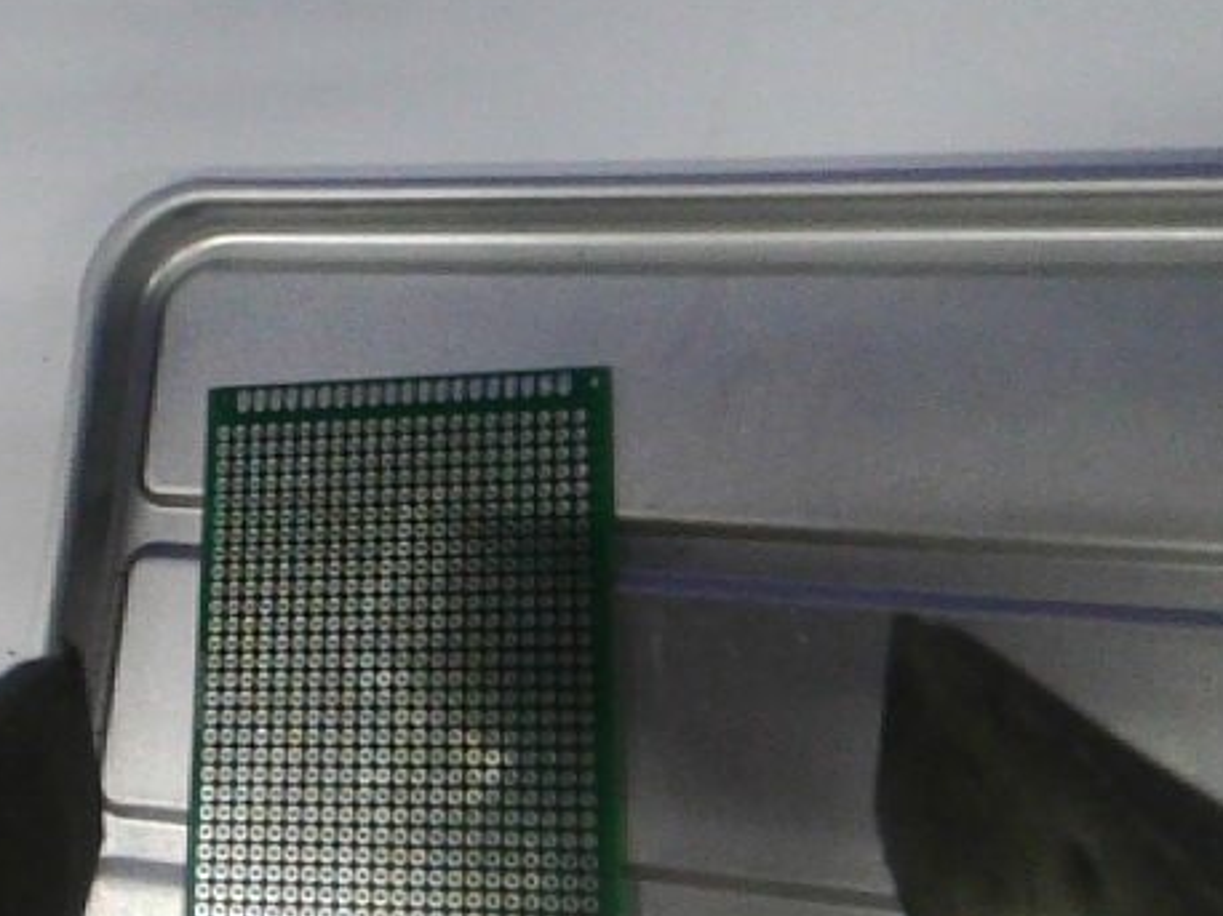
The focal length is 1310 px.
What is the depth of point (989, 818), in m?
0.094
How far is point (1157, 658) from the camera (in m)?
0.164
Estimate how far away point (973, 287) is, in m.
0.179
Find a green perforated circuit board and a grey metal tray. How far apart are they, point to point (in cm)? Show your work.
Green perforated circuit board: pixel (407, 810), depth ≈ 17.8 cm
Grey metal tray: pixel (1013, 404), depth ≈ 17.5 cm
Offset across the image ≈ 9.7 cm
Depth offset = 17.8 - 17.5 = 0.3 cm
Straight-line distance = √(offset across the image² + depth offset²) = √(9.7² + 0.3²) = 9.7 cm
